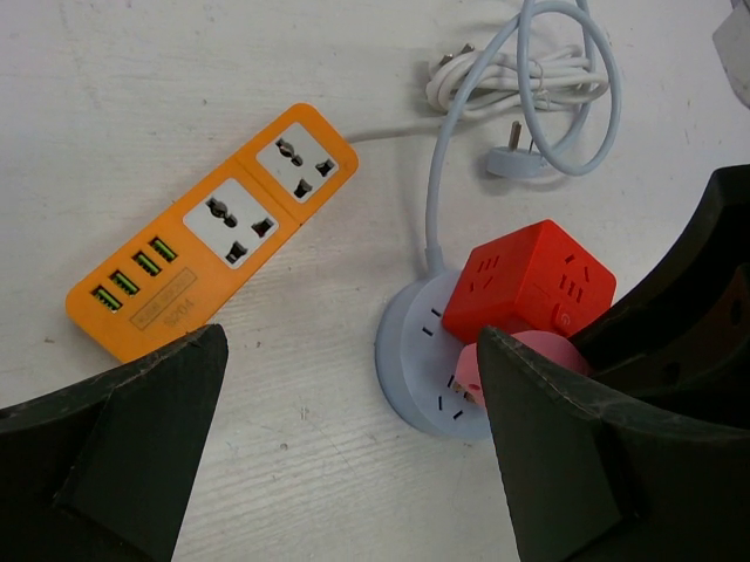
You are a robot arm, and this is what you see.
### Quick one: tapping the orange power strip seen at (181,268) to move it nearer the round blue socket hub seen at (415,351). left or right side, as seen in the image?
Left.

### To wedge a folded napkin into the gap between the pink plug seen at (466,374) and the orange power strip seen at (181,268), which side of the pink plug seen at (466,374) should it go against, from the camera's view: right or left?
Left.

